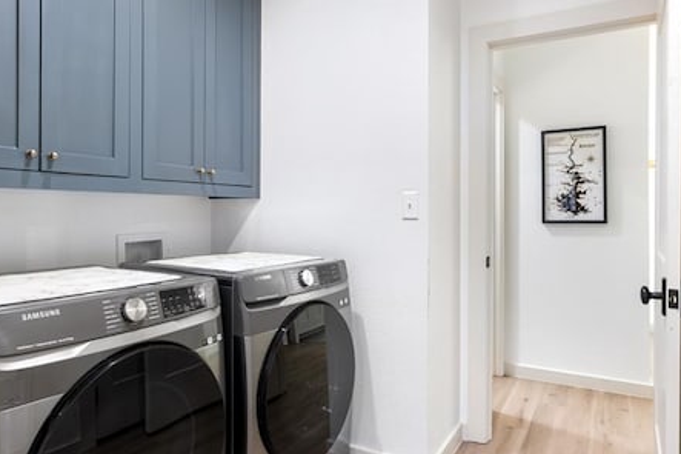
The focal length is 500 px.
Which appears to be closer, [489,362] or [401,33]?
[401,33]

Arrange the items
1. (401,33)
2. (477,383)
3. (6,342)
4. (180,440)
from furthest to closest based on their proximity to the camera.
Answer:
(477,383) > (401,33) > (180,440) > (6,342)

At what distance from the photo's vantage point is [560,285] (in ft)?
11.0

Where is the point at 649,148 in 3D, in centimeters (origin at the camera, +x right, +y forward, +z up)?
(191, 311, 49)

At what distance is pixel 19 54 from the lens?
57.6 inches

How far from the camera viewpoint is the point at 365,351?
2.23 metres

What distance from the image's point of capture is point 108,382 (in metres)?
1.17

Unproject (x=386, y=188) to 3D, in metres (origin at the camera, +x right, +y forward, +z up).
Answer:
(0.20, 2.15, 0.17)

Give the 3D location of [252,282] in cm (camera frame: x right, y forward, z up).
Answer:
(-29, 163, -18)

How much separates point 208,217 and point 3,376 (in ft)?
5.49

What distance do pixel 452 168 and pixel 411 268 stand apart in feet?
1.87

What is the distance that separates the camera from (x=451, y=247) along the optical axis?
92.8 inches

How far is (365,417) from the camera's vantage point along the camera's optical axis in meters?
2.23

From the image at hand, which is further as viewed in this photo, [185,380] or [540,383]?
[540,383]

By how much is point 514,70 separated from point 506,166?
2.19 feet

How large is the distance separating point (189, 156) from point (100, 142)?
0.42m

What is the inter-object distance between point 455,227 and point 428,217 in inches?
15.6

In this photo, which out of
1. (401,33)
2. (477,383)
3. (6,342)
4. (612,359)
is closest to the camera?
(6,342)

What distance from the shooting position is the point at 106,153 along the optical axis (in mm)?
1734

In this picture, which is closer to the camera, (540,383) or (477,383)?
(477,383)

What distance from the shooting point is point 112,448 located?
3.89 ft

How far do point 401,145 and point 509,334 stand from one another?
1998 mm

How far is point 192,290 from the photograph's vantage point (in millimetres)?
1433
